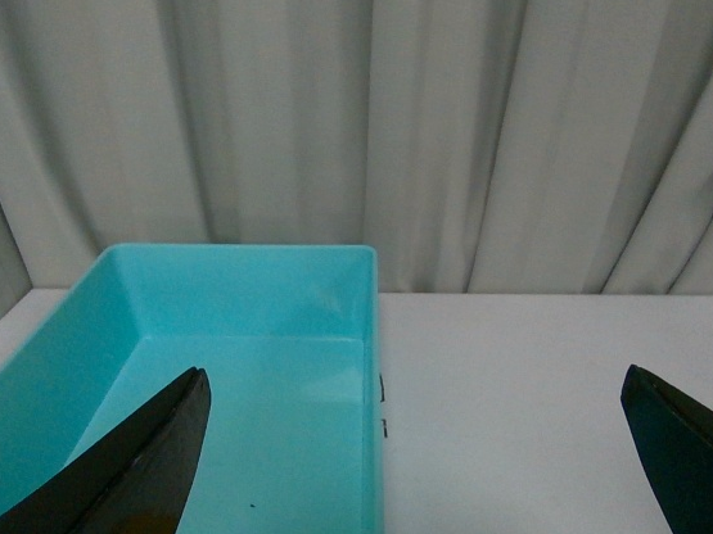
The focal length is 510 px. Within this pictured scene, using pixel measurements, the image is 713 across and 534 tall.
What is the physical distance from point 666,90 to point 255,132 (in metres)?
0.37

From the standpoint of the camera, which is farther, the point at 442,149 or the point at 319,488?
the point at 442,149

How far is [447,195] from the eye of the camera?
50.0 cm

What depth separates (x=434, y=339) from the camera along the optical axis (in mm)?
514

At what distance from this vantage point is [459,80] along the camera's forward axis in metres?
0.44

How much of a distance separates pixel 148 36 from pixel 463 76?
262mm

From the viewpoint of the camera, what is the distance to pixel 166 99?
0.44 metres

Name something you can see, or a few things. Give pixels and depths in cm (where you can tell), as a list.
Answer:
- bin (247,286)
- bare table (529,385): 45.9 cm

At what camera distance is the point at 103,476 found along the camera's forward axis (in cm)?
6.9

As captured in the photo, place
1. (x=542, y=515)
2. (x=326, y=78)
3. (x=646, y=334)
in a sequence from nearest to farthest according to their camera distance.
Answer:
(x=542, y=515)
(x=326, y=78)
(x=646, y=334)

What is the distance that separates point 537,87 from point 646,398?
0.40m

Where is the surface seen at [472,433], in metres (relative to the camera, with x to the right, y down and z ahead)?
(0.094, 0.135, 0.414)

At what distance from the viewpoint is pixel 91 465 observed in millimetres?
71

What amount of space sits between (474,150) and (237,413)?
1.037 feet

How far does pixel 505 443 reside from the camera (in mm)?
405

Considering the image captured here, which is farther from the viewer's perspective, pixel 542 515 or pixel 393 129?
pixel 393 129

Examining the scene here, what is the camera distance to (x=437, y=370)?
47.6 centimetres

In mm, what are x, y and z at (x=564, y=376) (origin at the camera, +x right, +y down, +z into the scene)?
(192, 101, 469)
